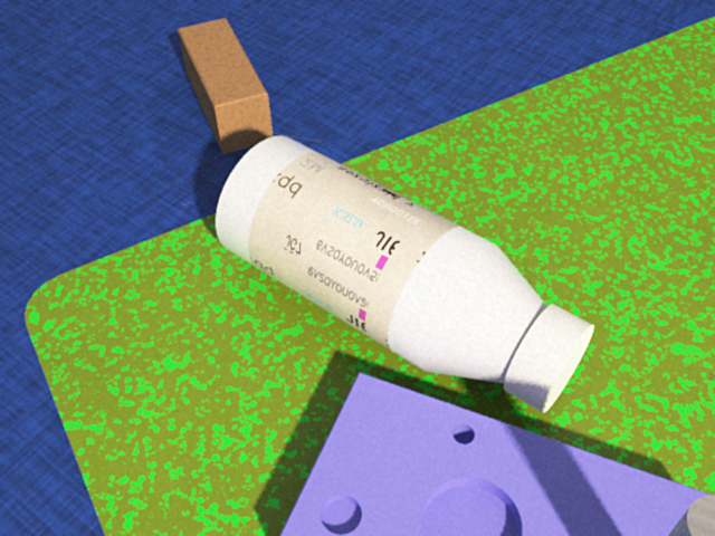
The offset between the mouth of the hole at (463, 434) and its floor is 6 mm.
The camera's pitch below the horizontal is 50 degrees.
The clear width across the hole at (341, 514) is 11 mm.
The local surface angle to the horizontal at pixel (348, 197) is 0 degrees.
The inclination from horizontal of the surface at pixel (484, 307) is 32 degrees.
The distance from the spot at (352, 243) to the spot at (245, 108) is 106 mm.
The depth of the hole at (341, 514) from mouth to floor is 4 mm.
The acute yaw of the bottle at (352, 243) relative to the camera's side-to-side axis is 37 degrees.
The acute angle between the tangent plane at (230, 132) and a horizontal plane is 90 degrees.
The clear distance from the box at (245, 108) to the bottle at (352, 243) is 41 mm.
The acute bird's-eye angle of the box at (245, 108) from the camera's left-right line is 68 degrees.
